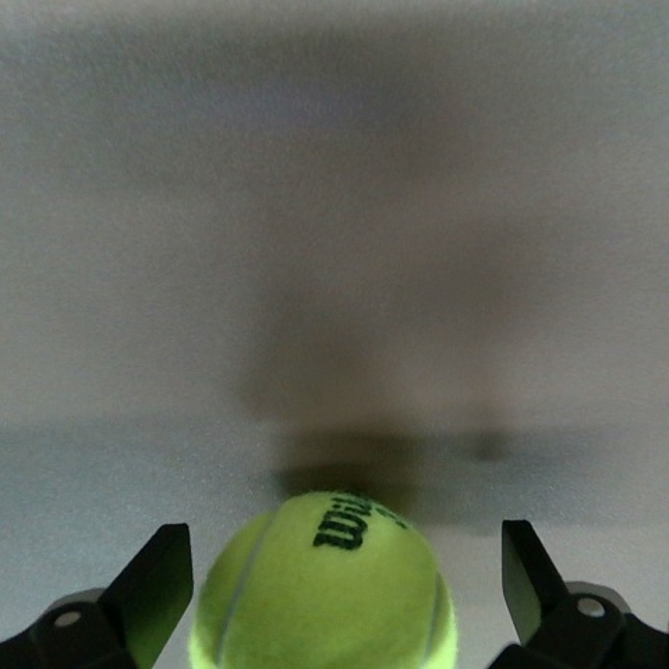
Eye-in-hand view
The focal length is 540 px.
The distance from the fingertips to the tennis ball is 4.3 cm.
